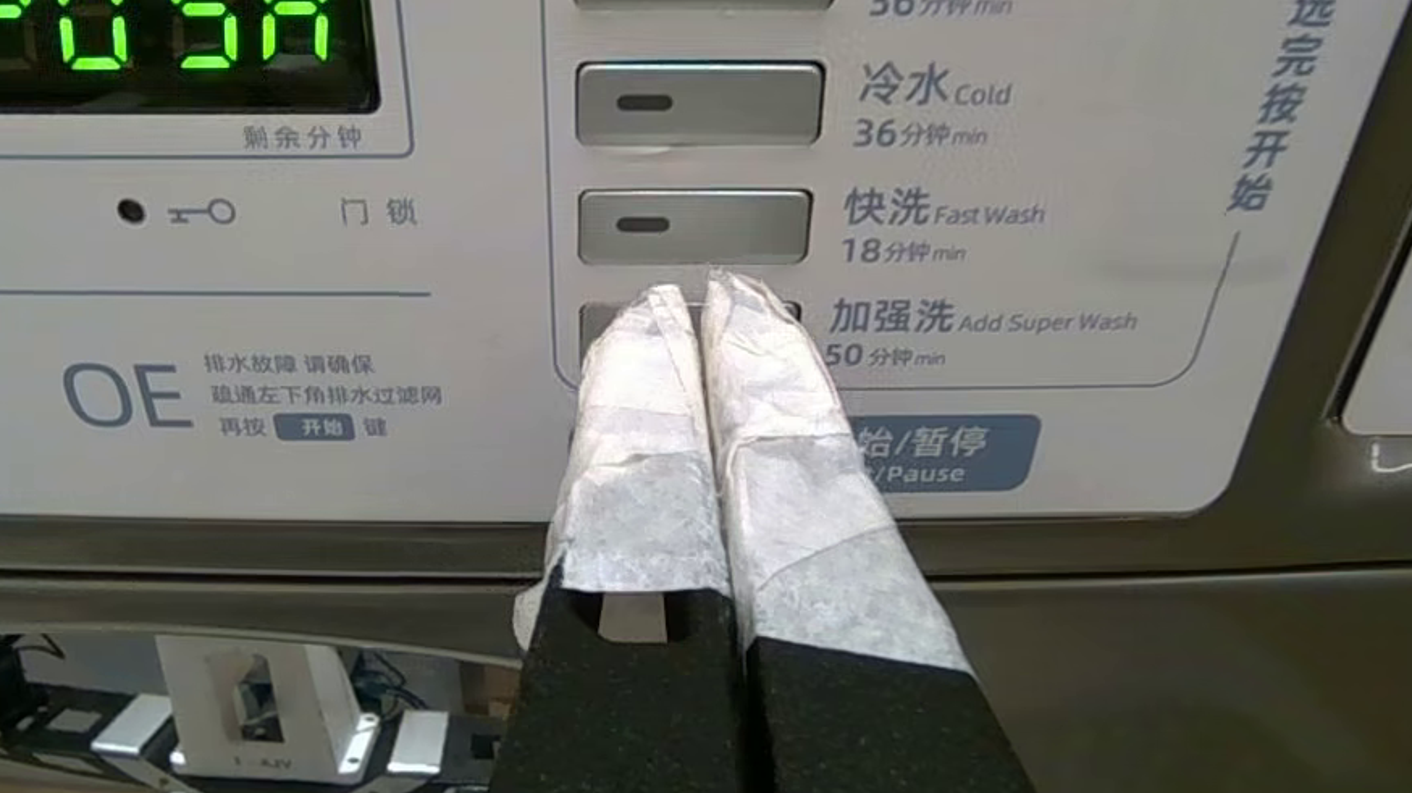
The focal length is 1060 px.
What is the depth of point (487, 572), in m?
0.17
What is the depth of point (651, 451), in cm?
9.9
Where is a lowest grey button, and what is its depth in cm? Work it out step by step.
Position in the image: (645, 228)
Opposite edges: (579, 226), (808, 226)
Apparent size = 808 − 579 = 229 px
Real size ≈ 3.0 cm
Depth = focal length × real size / apparent size = 1060 × 3.0 / 229 = 13.9 cm
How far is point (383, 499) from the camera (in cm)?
16.0
